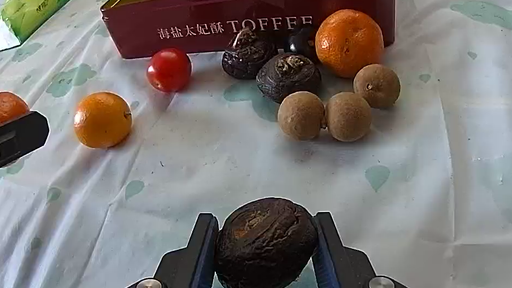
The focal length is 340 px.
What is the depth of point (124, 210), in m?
0.17
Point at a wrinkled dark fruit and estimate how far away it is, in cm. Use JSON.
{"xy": [267, 240], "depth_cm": 10.0}
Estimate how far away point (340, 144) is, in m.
0.17
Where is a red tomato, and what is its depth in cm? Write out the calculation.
Pixel: (170, 65)
Edge pixels: (168, 48), (168, 92)
Apparent size = 92 − 48 = 44 px
Actual size ≈ 3.0 cm
Depth = focal length × actual size / apparent size = 340 × 3.0 / 44 = 23.2 cm
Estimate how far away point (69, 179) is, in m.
0.19
